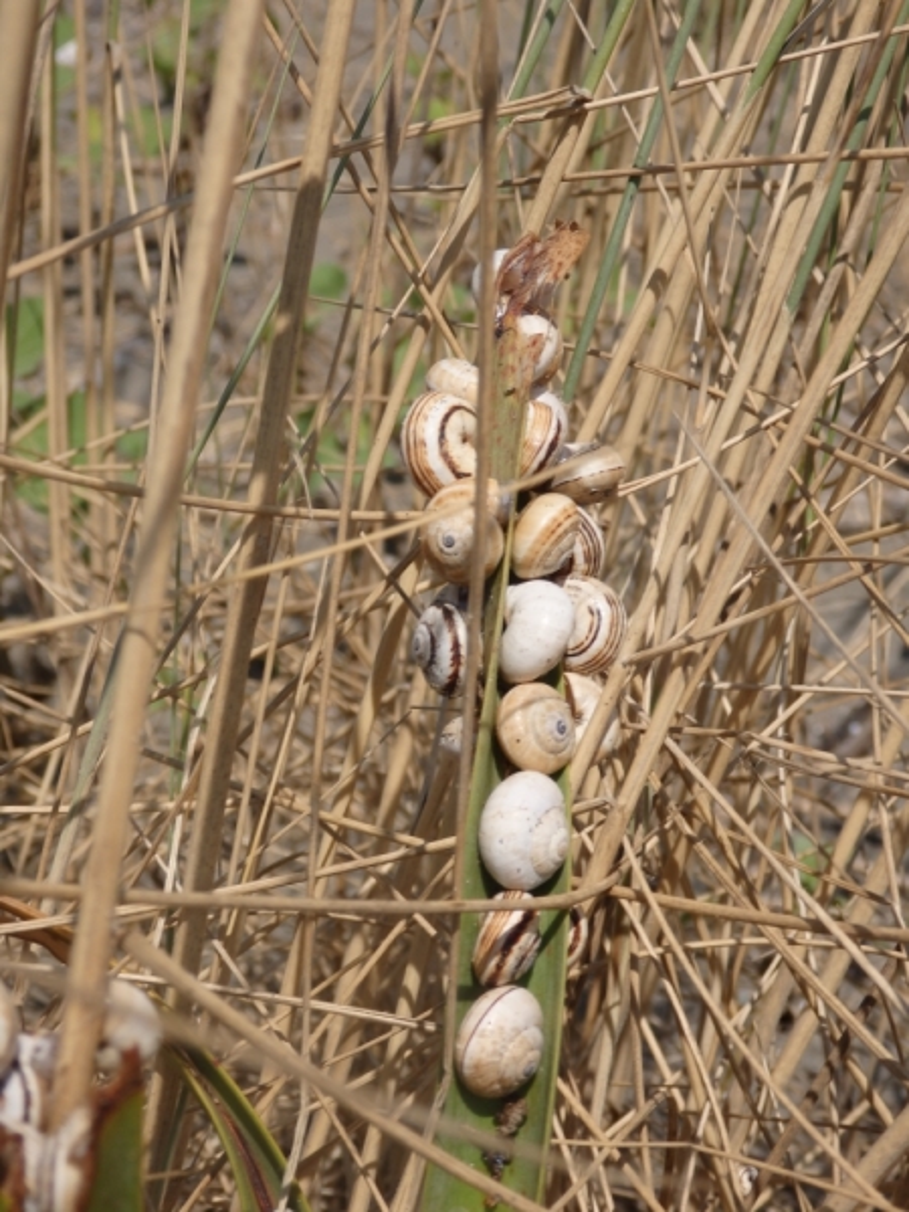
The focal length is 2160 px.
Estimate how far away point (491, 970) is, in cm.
31.2
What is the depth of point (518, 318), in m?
0.316
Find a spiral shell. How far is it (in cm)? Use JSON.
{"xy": [524, 831], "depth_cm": 30.6}
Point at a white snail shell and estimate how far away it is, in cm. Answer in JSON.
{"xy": [499, 1043], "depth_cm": 30.6}
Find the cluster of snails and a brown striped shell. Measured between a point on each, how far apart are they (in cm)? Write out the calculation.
Cluster of snails: at (530, 657), depth ~ 31.1 cm
Brown striped shell: at (508, 940), depth ~ 31.1 cm
Offset across the image ~ 4.1 cm
Depth offset = 31.1 - 31.1 = 0.0 cm
Straight-line distance = sqrt(offset across the image**2 + depth offset**2) = sqrt(4.1**2 + 0.0**2) = 4.1 cm
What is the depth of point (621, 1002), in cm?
41.3
